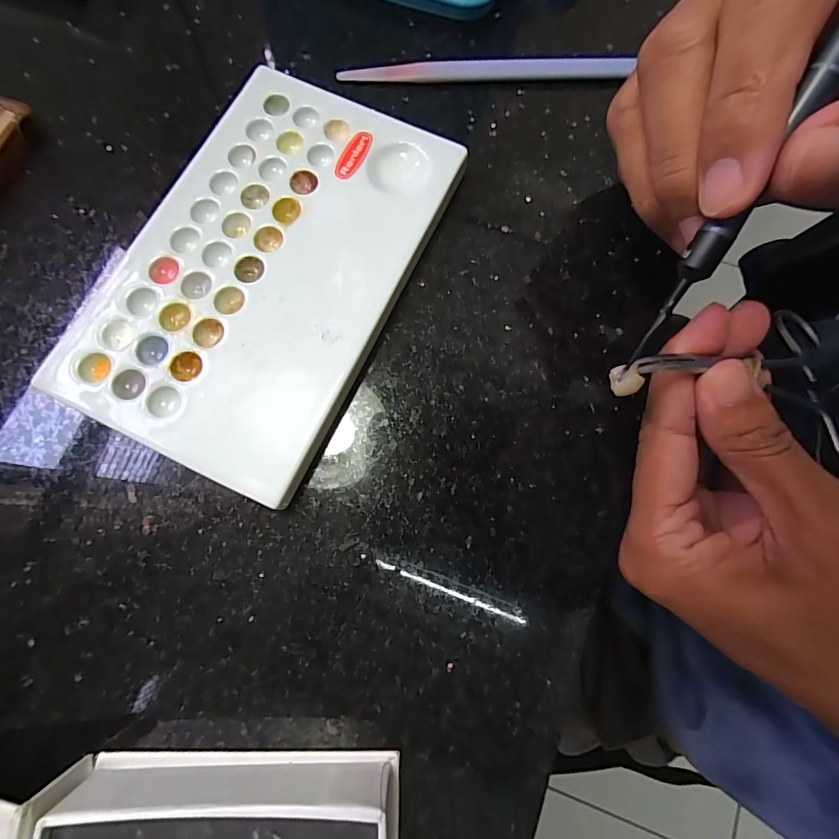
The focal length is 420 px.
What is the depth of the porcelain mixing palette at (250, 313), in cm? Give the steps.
Opposite edges: (341, 96), (158, 452)
Real size ~ 15.0 cm
Size in pixels = sqrt((341 - 158)**2 + (452 - 96)**2) = 400 px
Distance from the camera = focal length * real size / size in pixels = 420 * 15.0 / 400 = 15.8 cm
